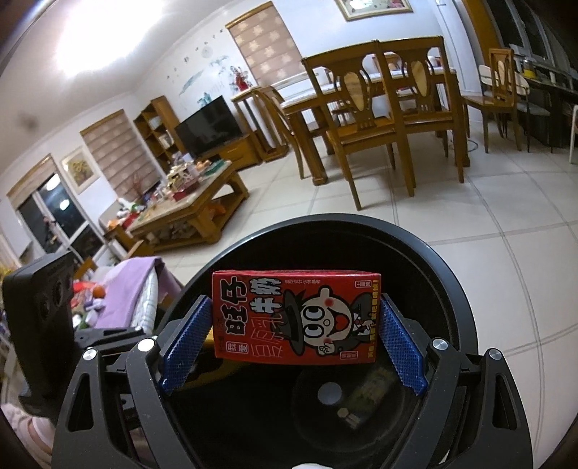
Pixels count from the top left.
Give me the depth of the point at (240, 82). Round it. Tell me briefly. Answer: From the viewpoint of this photo, the point at (240, 82) is 2.5 metres away.
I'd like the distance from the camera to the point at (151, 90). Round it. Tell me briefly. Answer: The camera sees the point at (151, 90) at a depth of 3.0 metres.
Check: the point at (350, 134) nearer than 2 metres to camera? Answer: Yes.
